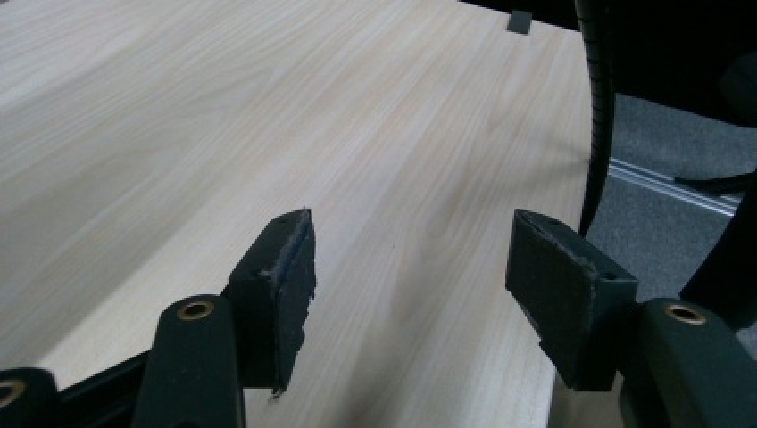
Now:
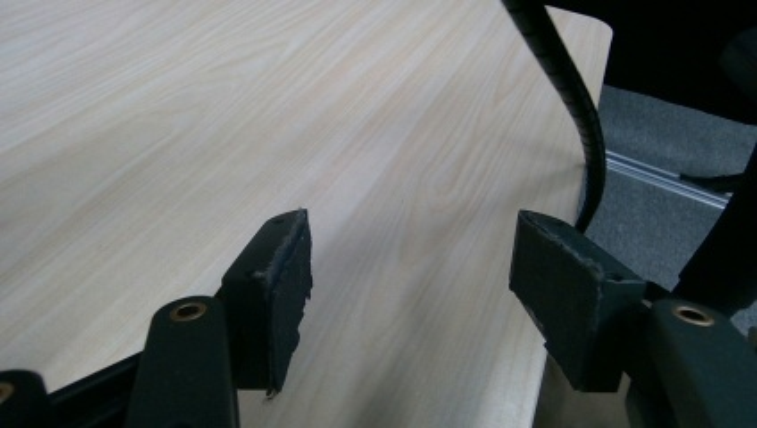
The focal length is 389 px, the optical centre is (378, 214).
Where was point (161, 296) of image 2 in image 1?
hidden
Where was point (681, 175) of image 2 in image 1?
[675, 178]
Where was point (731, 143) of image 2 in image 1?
[724, 144]
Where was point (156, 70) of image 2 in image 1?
[134, 103]
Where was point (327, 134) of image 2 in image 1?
[315, 172]
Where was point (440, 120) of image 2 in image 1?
[433, 152]
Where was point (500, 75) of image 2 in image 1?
[495, 100]
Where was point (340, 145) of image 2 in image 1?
[328, 184]
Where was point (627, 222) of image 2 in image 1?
[623, 226]
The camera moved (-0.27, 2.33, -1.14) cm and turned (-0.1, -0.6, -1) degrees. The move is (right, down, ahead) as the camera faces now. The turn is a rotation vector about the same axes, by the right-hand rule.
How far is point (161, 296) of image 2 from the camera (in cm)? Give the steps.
In image 1: hidden, so can't triangulate
Depth: about 16.4 cm
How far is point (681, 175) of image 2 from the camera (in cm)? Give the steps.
In image 1: (675, 178)
Lens distortion: small
With the camera's turn undone = (675, 178) rotated by (0.1, 0.6, 1) degrees = (682, 182)
Disparity in y = 182 - 175 = 7 px, too small to triangulate
Depth: about 121.9 cm
